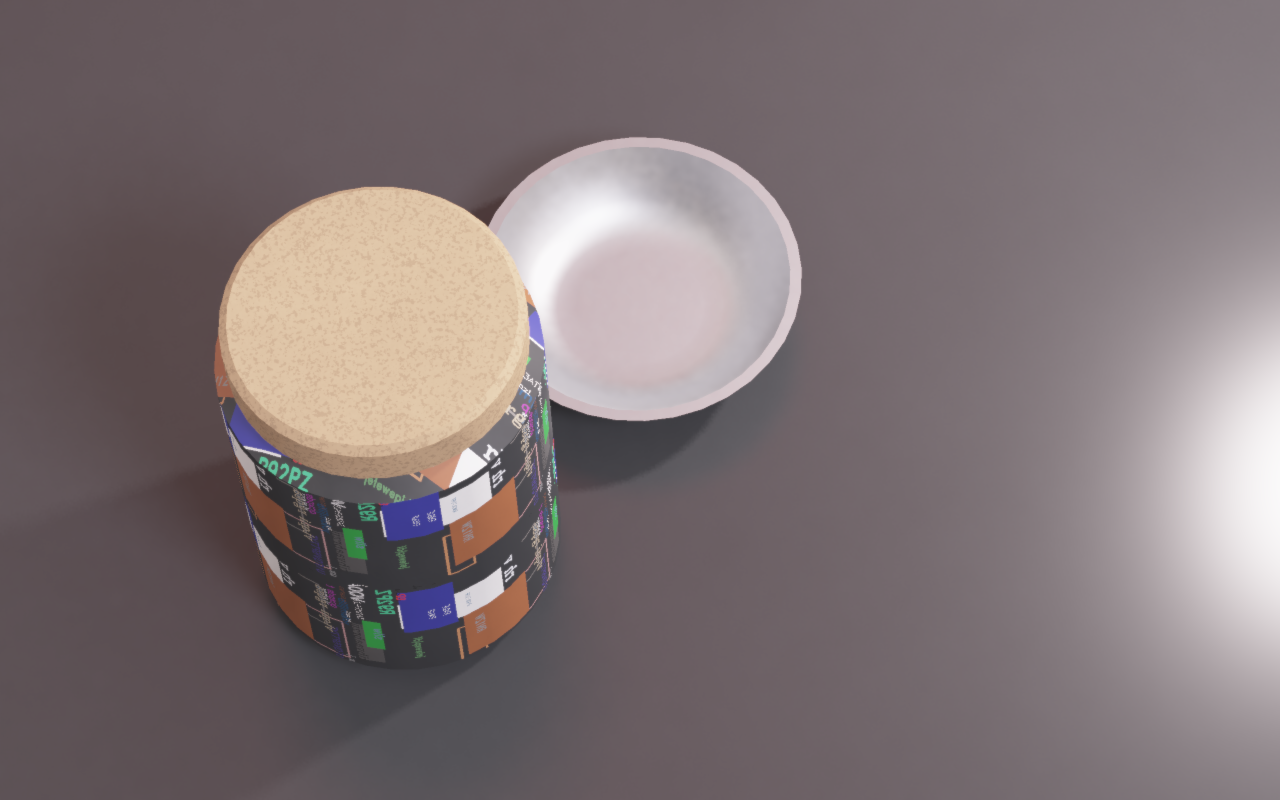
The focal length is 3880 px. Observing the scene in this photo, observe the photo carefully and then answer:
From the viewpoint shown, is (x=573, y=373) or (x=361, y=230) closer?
(x=361, y=230)

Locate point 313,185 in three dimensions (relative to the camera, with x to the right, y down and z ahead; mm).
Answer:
(-90, -59, 1071)

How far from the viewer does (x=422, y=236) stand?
922 millimetres

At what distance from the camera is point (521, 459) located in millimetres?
932

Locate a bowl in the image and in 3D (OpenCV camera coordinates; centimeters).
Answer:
[651,275], at (0.3, -3.4, 105.1)

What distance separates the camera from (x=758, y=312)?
1.038m

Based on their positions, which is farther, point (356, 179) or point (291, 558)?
point (356, 179)

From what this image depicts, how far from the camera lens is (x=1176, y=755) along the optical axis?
3.235 feet

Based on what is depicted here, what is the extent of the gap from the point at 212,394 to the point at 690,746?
16.4 cm

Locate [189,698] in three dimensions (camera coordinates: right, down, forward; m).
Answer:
(-0.116, 0.077, 1.000)

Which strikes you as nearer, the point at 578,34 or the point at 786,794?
the point at 786,794

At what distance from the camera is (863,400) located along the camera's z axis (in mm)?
1036

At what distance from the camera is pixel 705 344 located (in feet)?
3.413

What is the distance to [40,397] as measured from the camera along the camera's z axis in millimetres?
1042

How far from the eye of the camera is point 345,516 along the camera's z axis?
0.919m

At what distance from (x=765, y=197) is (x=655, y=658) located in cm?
13.1

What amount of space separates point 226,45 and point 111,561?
0.162 metres

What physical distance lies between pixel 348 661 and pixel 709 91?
0.646 ft
